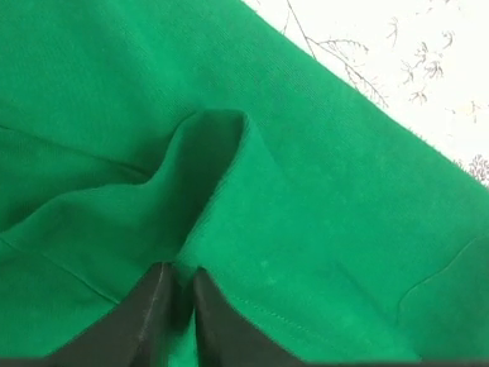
<question>Moving the green fabric at [73, 117] which way, right or left, would make it more off-centre in the picture?
a) right
b) left</question>
<answer>b)</answer>
<question>If a pan meant to centre the green fabric at [73, 117] went the wrong way, which edge of the view would the green fabric at [73, 117] drift toward, right or left?
a) left
b) right</question>
<answer>a)</answer>
